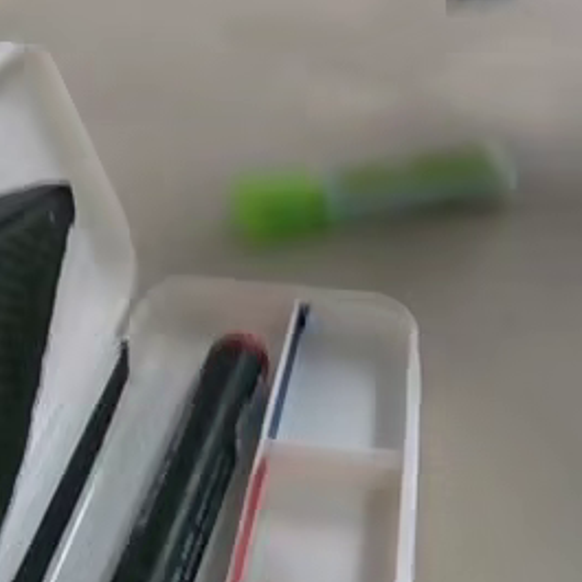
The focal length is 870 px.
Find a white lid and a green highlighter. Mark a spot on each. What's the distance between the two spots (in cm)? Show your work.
White lid: pixel (1, 130), depth ≈ 23.4 cm
Green highlighter: pixel (277, 207), depth ≈ 31.4 cm
Offset in the image plane ≈ 7.7 cm
Depth offset = 31.4 − 23.4 = 8.0 cm
Total distance = √(offset in the image plane² + depth offset²) = √(7.7² + 8.0²) = 11.1 cm
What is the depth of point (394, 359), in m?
0.258
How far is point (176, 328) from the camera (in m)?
0.271
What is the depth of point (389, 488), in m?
0.218
